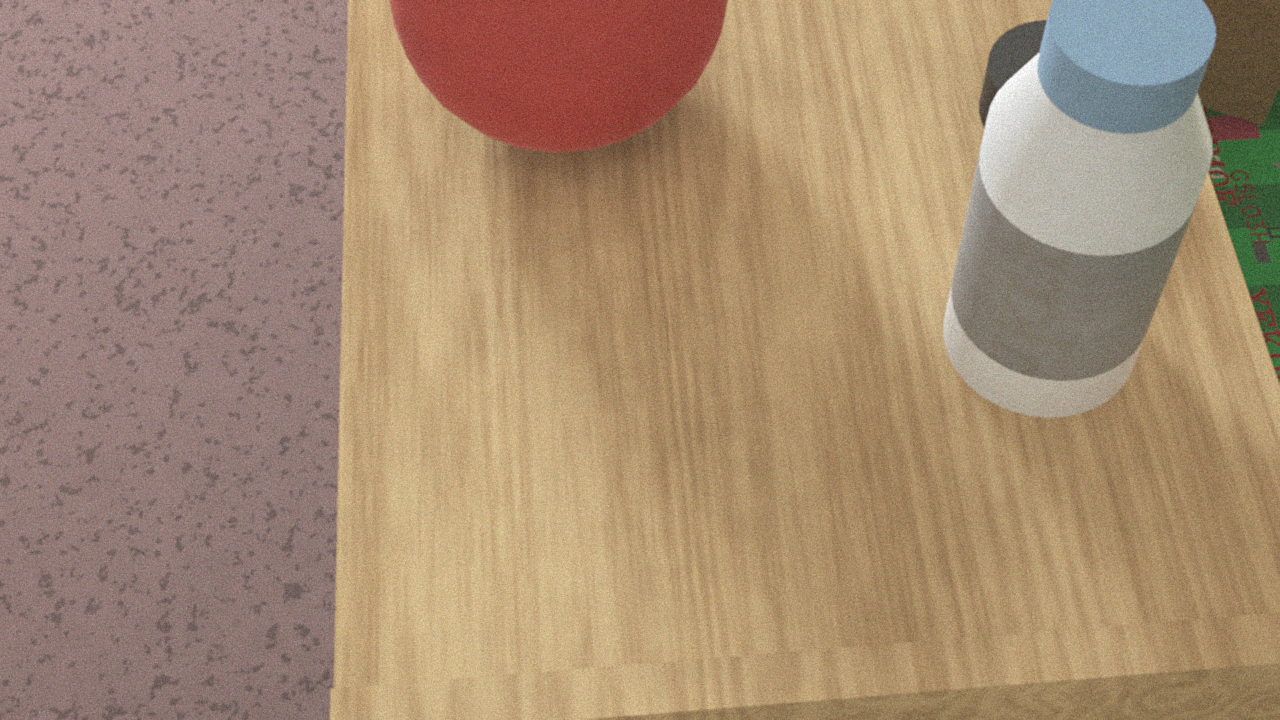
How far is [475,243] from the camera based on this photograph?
422 millimetres

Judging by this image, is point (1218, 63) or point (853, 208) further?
point (1218, 63)

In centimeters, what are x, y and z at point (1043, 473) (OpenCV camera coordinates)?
(8.8, 2.5, 38.4)

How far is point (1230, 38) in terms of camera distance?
76.1 centimetres

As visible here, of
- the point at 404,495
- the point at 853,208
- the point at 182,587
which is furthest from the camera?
the point at 182,587

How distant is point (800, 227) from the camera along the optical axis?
0.423m

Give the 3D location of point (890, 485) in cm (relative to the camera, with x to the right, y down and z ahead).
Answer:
(5.5, 2.7, 38.3)

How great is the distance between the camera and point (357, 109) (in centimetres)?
44.7

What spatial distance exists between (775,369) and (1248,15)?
0.441 metres

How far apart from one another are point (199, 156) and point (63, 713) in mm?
570

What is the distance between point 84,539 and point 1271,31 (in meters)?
1.064

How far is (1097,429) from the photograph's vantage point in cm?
39.0

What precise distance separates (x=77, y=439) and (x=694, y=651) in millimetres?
1259

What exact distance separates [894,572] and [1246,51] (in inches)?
18.86

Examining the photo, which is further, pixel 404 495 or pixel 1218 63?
pixel 1218 63

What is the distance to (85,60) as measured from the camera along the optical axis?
5.802ft

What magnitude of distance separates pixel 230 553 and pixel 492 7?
1139 mm

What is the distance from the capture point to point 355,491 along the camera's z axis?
0.385 meters

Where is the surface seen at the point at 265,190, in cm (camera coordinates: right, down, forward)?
(-35.6, -16.1, 166.9)

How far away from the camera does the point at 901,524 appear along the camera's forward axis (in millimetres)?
377

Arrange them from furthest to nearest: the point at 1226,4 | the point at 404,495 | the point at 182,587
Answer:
the point at 182,587 → the point at 1226,4 → the point at 404,495

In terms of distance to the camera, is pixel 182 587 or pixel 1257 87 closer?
pixel 1257 87

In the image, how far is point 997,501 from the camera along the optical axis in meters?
0.380
